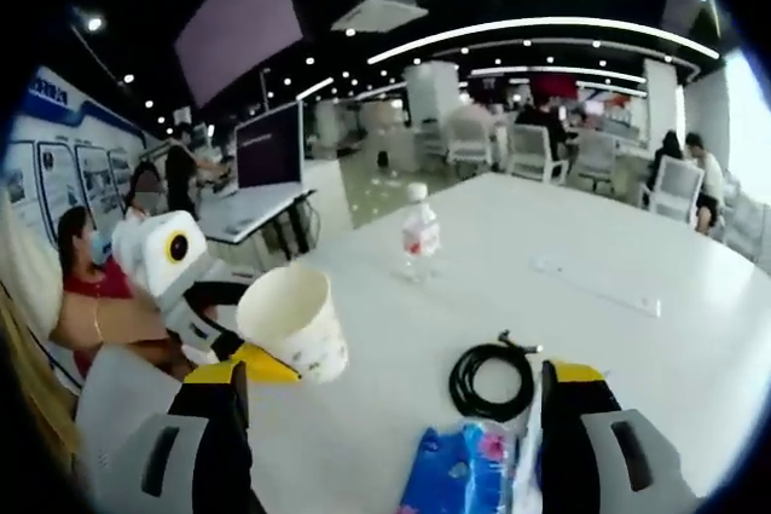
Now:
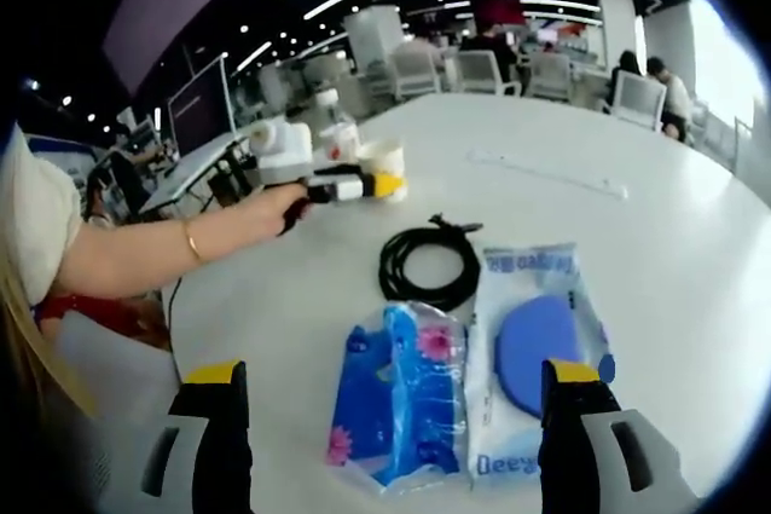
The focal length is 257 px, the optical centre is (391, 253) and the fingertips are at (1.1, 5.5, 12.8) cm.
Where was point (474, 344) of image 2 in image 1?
[524, 451]
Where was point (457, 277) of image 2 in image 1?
[516, 394]
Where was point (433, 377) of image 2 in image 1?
[488, 473]
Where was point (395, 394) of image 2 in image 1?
[467, 490]
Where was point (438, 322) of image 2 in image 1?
[499, 432]
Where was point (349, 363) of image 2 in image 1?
[422, 458]
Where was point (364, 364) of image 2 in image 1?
[436, 461]
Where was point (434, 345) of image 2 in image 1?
[492, 448]
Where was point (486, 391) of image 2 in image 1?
[527, 485]
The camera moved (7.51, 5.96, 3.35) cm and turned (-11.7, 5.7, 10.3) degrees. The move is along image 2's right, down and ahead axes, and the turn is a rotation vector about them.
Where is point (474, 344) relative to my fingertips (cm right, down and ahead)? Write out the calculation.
In image 1: (524, 451)
Lens distortion: too large to triangulate
Estimated depth ≈ 17.9 cm
Right of the camera ≈ 6.3 cm
Down from the camera ≈ 6.9 cm
Offset = (right, down, depth) - fingertips = (6.3, 6.9, 17.9) - (1.1, 5.5, 12.8) = (5.2, 1.4, 5.1) cm
Would closing now pinch that exact spot? no
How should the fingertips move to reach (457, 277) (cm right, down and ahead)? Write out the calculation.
In image 1: (516, 394)
Lens distortion: too large to triangulate
Estimated depth ≈ 24.1 cm
Right of the camera ≈ 6.3 cm
Down from the camera ≈ 2.4 cm
Offset = (right, down, depth) - fingertips = (6.3, 2.4, 24.1) - (1.1, 5.5, 12.8) = (5.2, -3.1, 11.3) cm
Would closing now pinch that exact spot? no
